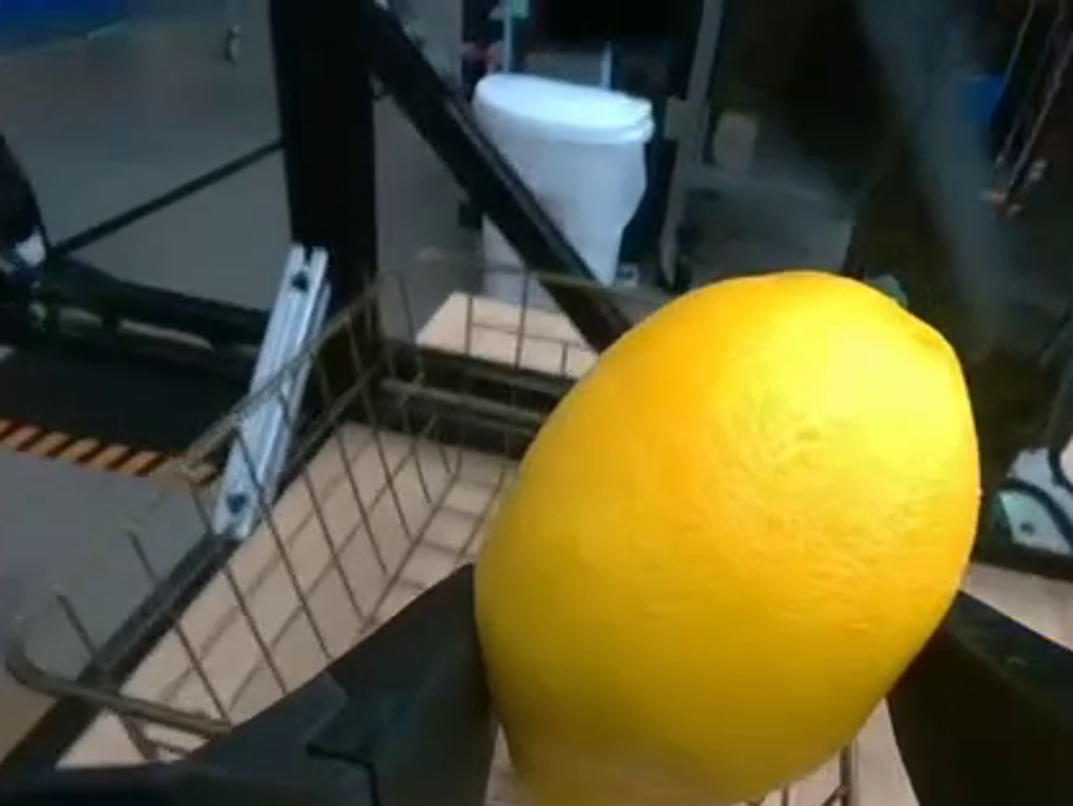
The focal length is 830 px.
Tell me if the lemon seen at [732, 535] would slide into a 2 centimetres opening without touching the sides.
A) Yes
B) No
B
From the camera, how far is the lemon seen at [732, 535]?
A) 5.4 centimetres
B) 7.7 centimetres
B
